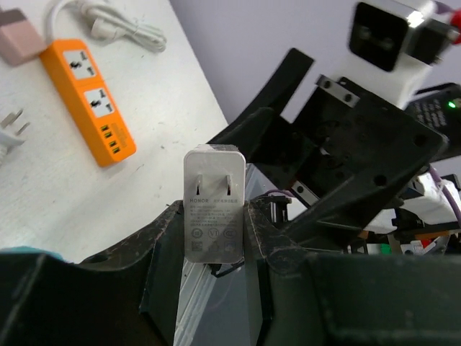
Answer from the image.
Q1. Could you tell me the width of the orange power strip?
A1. ~56 mm

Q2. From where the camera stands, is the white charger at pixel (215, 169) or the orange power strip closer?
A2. The white charger

